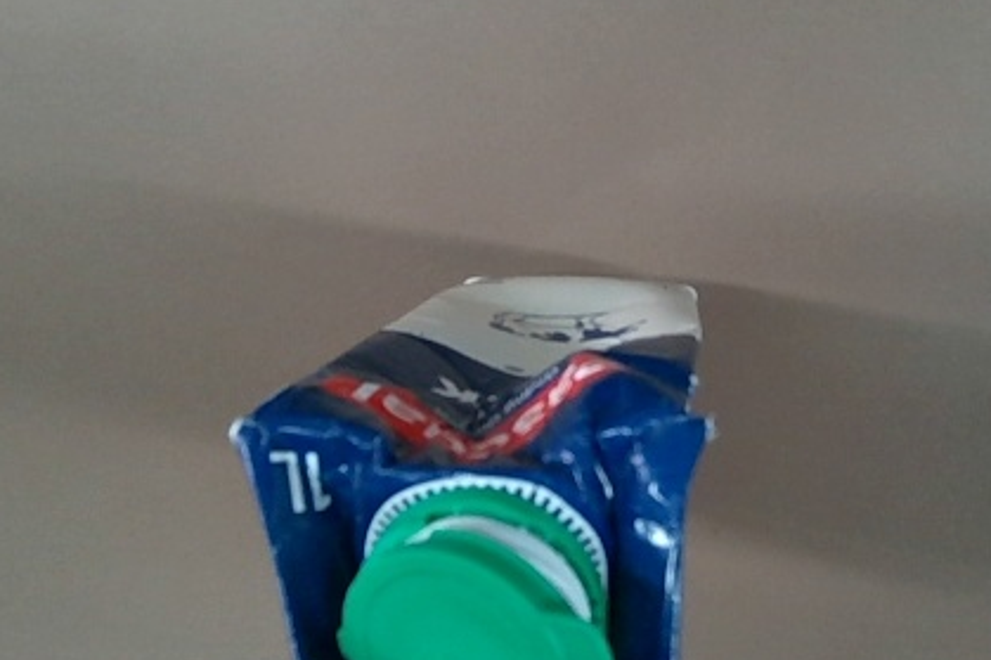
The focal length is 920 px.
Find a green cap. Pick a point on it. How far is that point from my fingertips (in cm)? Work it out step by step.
Where the fingertips would meet: at (489, 649), depth ~ 16.4 cm
Green cap: at (474, 637), depth ~ 10.1 cm
Ahead = object depth - fingertip depth = 10.1 - 16.4 = -6.3 cm
Right of the fingertips ~ 0.2 cm
Down from the fingertips ~ -2.4 cm
Total distance = sqrt(ahead**2 + right**2 + down**2) = sqrt((-6.3)**2 + 0.2**2 + (-2.4)**2) = 6.7 cm
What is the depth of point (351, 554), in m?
0.111
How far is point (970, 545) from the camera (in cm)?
33.3
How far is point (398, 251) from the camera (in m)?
0.331
